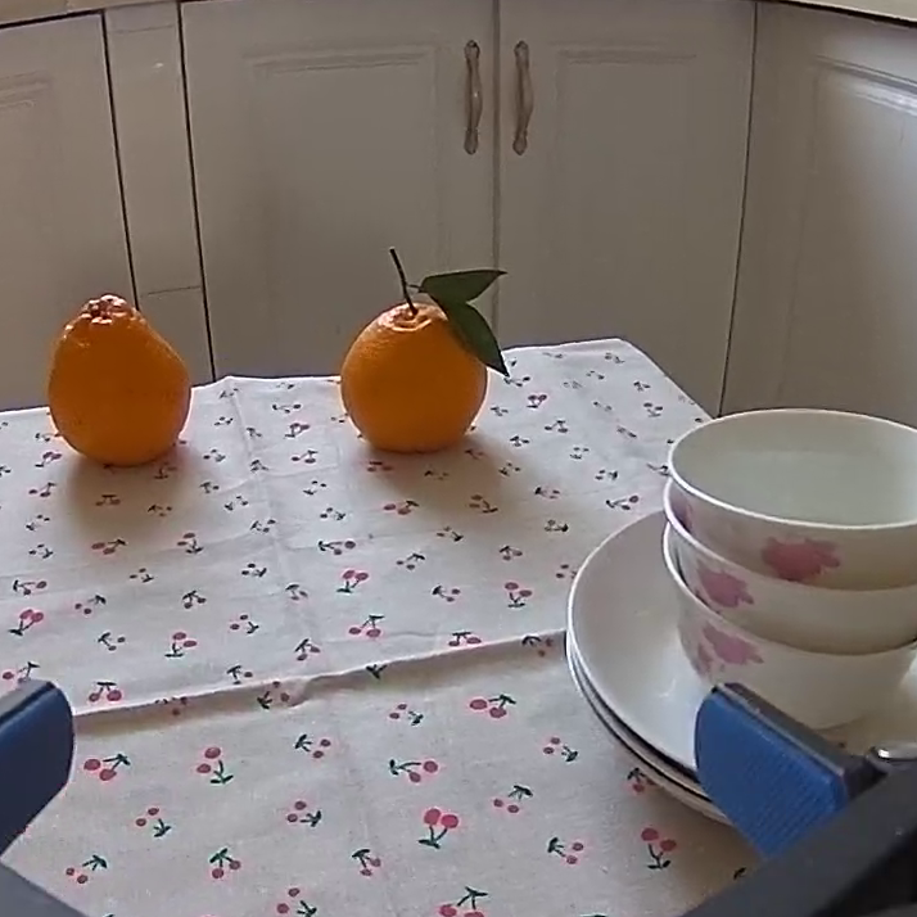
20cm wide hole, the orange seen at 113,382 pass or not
Yes
